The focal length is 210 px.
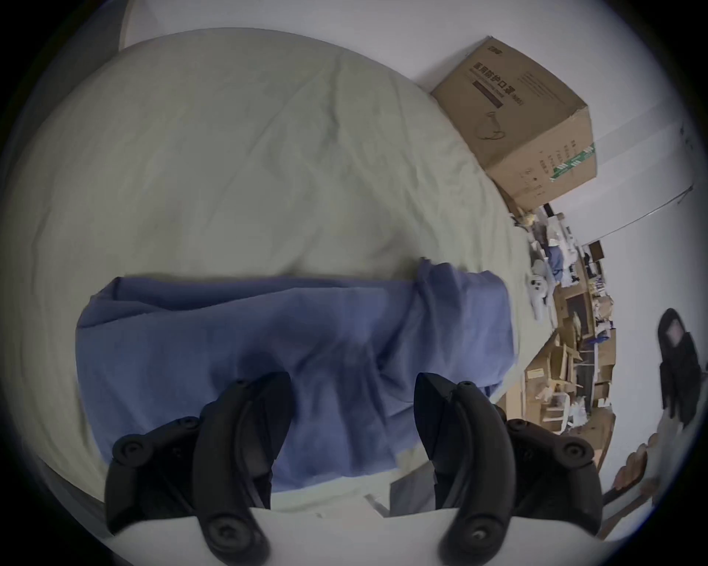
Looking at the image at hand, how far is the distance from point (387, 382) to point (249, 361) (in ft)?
0.352

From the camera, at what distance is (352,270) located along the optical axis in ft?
0.599

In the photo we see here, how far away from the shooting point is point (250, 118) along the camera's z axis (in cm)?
17.3

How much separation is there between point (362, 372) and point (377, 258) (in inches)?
4.15

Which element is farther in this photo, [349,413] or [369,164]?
[369,164]

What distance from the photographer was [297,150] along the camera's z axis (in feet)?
0.623

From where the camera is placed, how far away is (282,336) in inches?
5.28

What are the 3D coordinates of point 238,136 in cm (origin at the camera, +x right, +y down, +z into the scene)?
(-12.0, -15.3, 16.1)

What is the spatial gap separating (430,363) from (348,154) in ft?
0.808

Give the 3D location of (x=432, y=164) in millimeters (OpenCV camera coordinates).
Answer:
(146, -223, 334)

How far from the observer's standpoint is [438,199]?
29.5cm

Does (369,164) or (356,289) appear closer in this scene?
(356,289)

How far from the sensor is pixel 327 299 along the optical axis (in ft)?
0.490

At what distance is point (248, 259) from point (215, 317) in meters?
0.050

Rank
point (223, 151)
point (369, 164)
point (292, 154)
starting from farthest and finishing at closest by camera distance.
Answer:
point (369, 164) > point (292, 154) > point (223, 151)

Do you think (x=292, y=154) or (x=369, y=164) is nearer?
(x=292, y=154)

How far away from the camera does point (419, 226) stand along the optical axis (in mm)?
247

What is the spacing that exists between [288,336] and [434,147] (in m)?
0.469

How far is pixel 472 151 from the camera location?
592 mm

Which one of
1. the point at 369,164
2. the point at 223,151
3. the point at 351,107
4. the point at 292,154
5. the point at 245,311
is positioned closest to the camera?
the point at 245,311

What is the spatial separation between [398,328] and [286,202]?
0.147 meters

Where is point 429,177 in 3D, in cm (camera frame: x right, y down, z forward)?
(12.5, -17.8, 30.5)

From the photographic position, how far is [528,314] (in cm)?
41.4
